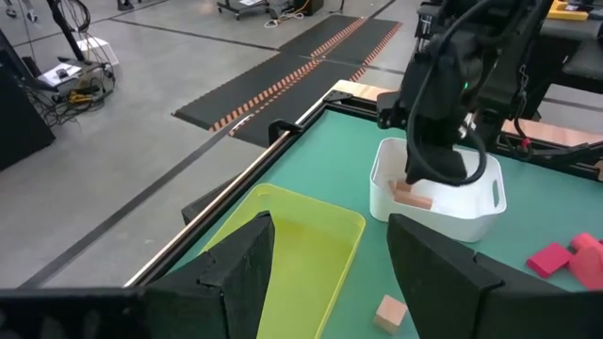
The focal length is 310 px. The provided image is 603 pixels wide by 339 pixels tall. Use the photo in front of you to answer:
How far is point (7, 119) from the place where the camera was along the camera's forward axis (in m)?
1.90

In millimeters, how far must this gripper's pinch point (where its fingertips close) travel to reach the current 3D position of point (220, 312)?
59

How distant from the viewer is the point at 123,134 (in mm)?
2227

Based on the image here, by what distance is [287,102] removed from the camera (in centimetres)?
242.5

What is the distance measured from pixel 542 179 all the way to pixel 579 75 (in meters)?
0.43

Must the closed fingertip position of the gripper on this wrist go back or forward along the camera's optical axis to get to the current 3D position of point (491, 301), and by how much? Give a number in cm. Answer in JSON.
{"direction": "back", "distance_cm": 5.4}

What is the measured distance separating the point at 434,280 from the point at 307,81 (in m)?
2.72

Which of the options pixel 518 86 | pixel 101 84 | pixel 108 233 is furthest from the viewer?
pixel 101 84

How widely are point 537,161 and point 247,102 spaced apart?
2.15 metres

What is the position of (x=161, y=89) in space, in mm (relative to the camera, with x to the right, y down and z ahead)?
(-1266, -732, 2695)

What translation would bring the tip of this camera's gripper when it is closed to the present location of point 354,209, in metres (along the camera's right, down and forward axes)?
(0.078, 0.046, 0.426)

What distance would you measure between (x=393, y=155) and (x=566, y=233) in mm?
296

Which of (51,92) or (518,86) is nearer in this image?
(518,86)

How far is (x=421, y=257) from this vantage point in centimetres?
8.1

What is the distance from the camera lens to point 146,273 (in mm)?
443

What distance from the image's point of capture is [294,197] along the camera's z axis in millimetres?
482

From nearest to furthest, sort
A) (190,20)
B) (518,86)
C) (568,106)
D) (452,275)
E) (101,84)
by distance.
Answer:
(452,275)
(518,86)
(568,106)
(101,84)
(190,20)

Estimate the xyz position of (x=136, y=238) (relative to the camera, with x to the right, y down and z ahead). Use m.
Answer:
(-0.849, 0.336, 1.532)

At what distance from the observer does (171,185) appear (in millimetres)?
1801

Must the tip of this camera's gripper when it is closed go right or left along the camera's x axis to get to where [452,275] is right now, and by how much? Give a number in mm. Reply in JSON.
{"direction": "right", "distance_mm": 23}

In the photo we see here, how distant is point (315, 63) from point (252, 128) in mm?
1152

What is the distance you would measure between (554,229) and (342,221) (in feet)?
1.13

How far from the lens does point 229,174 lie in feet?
6.05

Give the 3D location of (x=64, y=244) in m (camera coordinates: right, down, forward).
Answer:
(-1.216, 0.366, 1.532)

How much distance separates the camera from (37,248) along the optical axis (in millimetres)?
1521

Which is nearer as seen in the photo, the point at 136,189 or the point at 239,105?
the point at 136,189

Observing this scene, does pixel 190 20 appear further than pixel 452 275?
Yes
